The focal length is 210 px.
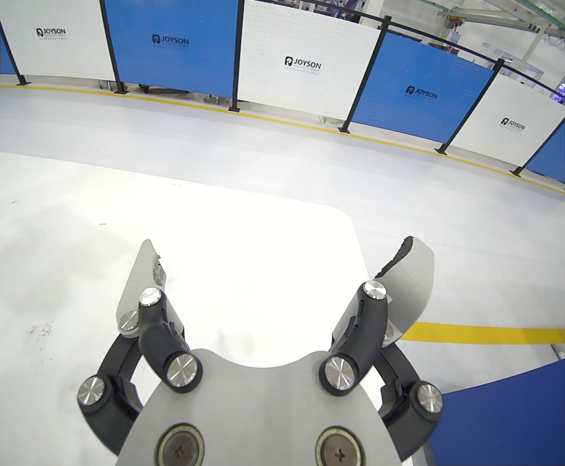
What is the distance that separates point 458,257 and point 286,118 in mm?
2276

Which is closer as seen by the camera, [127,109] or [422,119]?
[127,109]

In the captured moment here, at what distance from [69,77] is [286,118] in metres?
2.619

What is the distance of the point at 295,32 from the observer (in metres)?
1.955

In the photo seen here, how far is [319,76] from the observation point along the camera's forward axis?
2.217 m

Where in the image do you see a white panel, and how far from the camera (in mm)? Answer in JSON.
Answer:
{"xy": [305, 61], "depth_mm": 2122}

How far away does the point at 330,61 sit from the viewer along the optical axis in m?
2.117

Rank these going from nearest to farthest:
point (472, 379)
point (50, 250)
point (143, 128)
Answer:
point (50, 250)
point (472, 379)
point (143, 128)

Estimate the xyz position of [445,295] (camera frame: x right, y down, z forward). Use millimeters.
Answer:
(1107, 413, 1229)

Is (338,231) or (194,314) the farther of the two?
(338,231)

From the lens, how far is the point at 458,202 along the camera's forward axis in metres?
1.970

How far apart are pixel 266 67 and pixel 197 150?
127.4cm

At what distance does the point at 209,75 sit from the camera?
7.445 ft

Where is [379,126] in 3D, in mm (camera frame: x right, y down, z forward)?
(1435, -1307, 2586)

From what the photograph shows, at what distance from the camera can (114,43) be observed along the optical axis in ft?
6.718

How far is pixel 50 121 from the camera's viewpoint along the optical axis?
5.892ft

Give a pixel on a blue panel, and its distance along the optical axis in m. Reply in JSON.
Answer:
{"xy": [170, 39], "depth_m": 2.037}

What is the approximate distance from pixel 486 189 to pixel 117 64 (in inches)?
176.25

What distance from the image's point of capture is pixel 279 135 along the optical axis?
2.231 metres
